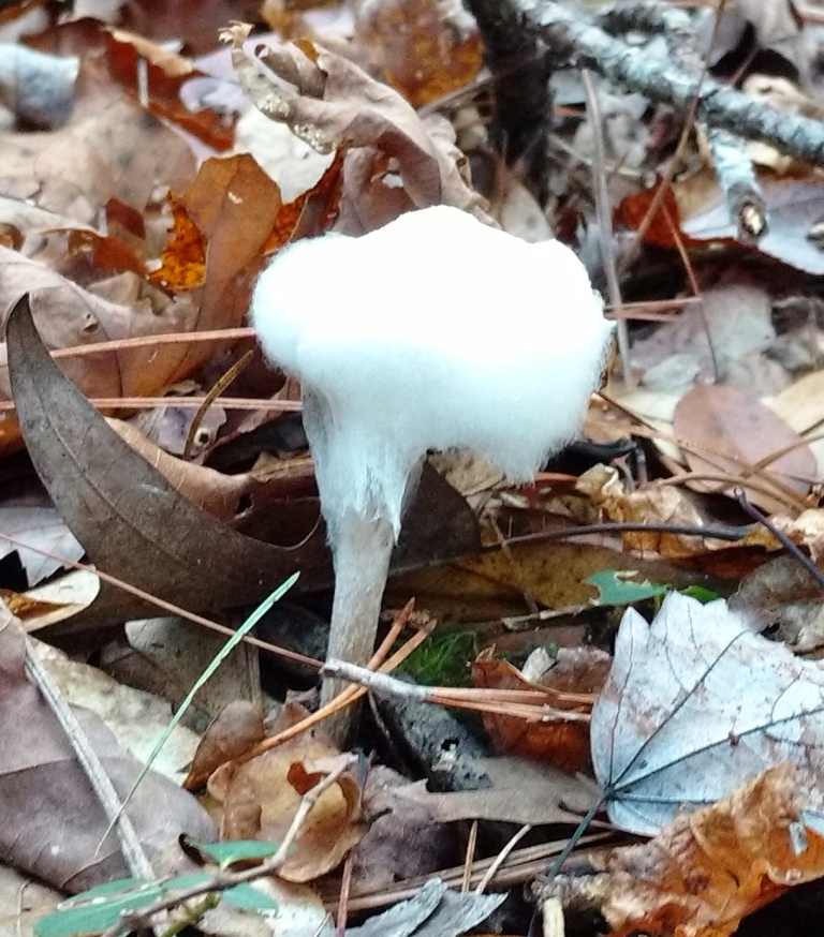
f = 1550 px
### Hey, how wide's the tan leaf located at (x=355, y=125) in mm? Roughly is fine. Tell me briefly.
Looks like 24 mm.

### Hey, how wide's the hairy mushroom located at (x=423, y=373) in mm? Roughly is fine. Tell me briefly.
Looks like 44 mm.

### Guess the length of the hairy mushroom located at (x=423, y=373). (in mm) Roughly is fine. Tell me briefly.
close to 64 mm

